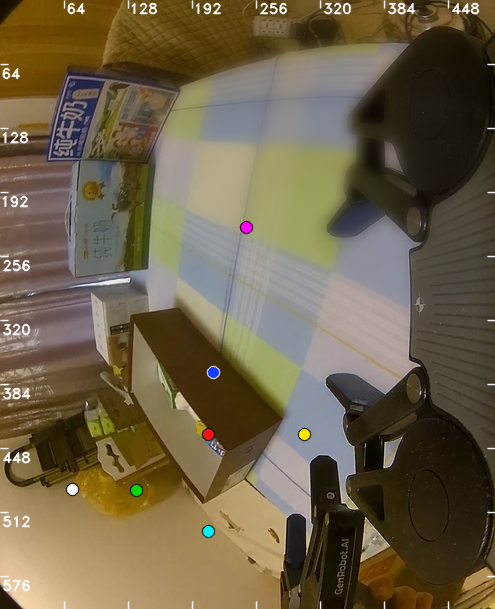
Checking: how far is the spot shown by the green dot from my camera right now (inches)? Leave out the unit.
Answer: 49.1
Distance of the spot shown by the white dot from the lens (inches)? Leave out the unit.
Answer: 47.0
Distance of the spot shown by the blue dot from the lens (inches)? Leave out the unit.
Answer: 18.4
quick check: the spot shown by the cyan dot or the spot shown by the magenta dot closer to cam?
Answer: spot shown by the magenta dot
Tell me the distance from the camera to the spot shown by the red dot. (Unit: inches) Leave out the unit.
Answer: 20.9
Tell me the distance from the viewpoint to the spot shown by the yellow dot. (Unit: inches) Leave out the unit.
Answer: 15.7
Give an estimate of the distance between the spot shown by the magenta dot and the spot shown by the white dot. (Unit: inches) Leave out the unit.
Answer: 74.4
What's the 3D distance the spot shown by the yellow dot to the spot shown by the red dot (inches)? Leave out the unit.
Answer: 9.0
